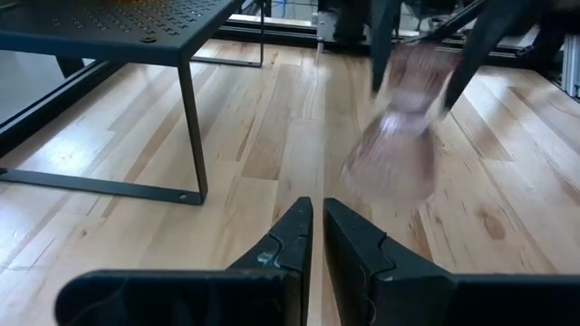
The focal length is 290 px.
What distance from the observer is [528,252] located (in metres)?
0.244

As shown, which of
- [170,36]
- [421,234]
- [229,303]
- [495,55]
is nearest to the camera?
[229,303]

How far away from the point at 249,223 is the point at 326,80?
0.304m

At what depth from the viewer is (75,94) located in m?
0.374

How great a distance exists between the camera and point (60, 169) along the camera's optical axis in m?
0.282

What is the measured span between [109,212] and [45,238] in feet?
0.148

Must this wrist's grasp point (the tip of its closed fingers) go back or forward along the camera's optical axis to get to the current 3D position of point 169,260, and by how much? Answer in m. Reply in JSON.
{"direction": "forward", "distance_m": 0.109}

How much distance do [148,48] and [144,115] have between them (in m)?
0.212

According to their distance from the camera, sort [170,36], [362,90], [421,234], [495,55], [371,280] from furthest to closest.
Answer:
[495,55] > [362,90] > [421,234] > [170,36] > [371,280]

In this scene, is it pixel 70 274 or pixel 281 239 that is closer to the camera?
pixel 281 239

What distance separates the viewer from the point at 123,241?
8.97 inches

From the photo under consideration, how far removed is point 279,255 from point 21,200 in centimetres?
29.7

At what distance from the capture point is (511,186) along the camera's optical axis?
30.7 centimetres

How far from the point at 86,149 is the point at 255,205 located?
0.195m

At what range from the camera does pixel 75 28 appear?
0.618 feet

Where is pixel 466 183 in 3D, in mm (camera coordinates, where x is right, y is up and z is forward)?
(182, -19, 305)

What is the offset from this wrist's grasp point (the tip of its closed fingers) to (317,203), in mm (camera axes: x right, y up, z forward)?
(14, -16, 162)

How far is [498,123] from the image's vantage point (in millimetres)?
405

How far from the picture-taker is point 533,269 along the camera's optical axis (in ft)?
0.762

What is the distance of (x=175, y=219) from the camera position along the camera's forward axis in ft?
0.810

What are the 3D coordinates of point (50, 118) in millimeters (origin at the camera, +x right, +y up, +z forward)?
(-282, 55, 339)

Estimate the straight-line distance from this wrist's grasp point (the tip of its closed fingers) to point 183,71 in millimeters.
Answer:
135

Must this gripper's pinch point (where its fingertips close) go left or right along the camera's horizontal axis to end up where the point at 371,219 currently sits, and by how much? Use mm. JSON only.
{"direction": "right", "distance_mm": 60}

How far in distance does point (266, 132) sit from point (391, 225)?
17.6cm

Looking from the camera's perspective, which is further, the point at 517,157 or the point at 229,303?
the point at 517,157

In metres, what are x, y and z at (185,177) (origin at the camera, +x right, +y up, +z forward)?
(-0.104, -0.011, 0.286)

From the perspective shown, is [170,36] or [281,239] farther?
[170,36]
